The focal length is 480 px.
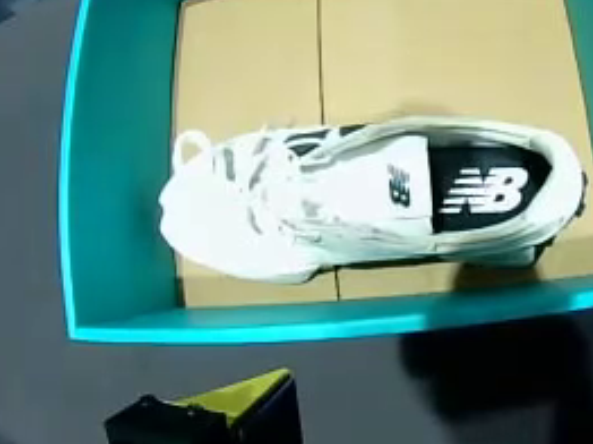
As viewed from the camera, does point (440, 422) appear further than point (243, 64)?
No

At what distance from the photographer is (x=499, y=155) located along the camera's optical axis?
291 mm

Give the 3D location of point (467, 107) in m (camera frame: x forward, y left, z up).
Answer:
(0.346, -0.129, 0.089)

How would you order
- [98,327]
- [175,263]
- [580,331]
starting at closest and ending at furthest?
[98,327], [580,331], [175,263]

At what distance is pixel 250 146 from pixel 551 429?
0.306m

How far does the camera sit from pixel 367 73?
14.61 inches

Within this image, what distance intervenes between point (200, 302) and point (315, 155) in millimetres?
186

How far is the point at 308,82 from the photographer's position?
1.264 feet

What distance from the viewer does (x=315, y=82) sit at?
383mm

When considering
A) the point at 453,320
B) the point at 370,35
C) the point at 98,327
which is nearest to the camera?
the point at 453,320

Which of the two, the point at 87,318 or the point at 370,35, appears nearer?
the point at 87,318

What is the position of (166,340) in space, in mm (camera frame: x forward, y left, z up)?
(258, 76, -64)

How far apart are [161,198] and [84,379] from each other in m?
0.233

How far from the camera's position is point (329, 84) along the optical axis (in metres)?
0.380

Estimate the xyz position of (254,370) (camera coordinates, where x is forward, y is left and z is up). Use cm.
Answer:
(38.6, 4.0, -12.0)

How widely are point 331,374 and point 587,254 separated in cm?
22.0

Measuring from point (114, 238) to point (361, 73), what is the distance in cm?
22.9

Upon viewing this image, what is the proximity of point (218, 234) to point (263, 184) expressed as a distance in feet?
0.171

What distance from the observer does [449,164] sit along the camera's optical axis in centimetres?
30.1

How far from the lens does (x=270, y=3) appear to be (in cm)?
40.3

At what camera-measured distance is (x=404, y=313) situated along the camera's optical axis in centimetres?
23.0

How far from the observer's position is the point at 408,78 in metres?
0.361

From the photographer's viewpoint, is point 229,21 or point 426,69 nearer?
point 426,69
